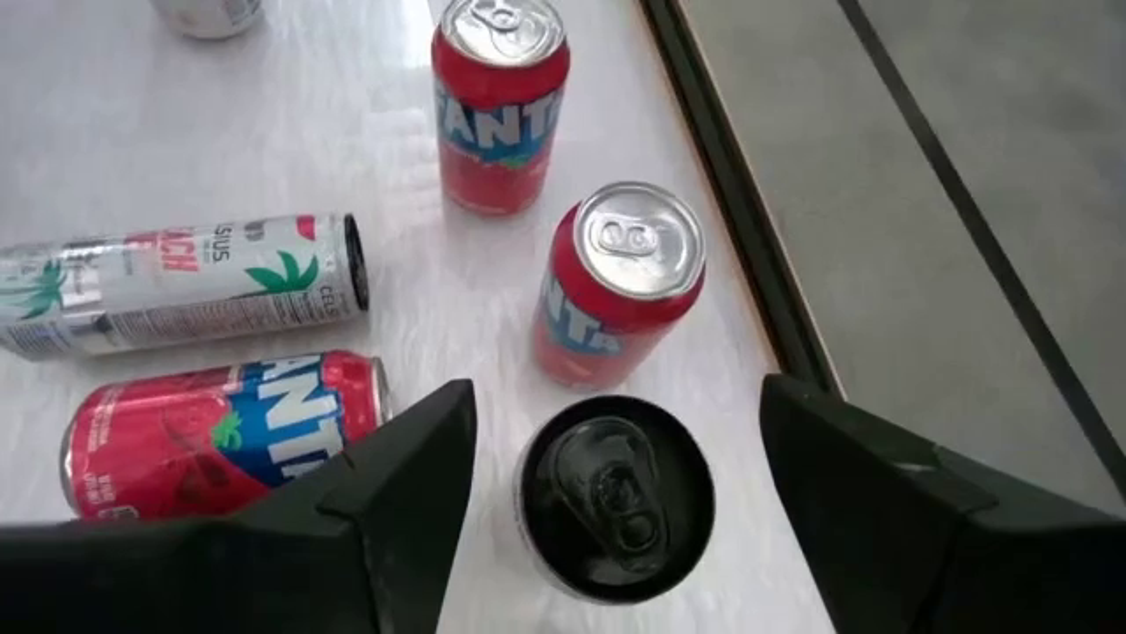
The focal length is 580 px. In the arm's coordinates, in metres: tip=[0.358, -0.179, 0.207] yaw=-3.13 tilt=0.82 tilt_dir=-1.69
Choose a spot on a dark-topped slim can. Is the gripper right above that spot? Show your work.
Dark-topped slim can: pixel (616, 490)
Spot straight below the gripper: (569, 474)
Gap right in the picture ≈ 0.014 m
Gap up in the picture ≈ -0.004 m
Picture right, in the arm's axes = (cos(yaw), sin(yaw)) = (cos(-3.13), sin(-3.13)) = (-1.000, -0.012)
Picture up, in the arm's axes = (-sin(yaw), cos(yaw)) = (0.012, -1.000)
Move = gap right × picture right + gap up × picture up = 0.014 × (-1.000, -0.012) + (-0.004) × (0.012, -1.000) = (-0.014, 0.004) m
Target = tip + move = (0.358, -0.179) + (-0.014, 0.004) = (0.344, -0.175) m
Length of the move = √((-0.014)² + 0.004²) = 0.015 m
Lined up (within 0.02 m)? 0.015 < 0.02, so yes
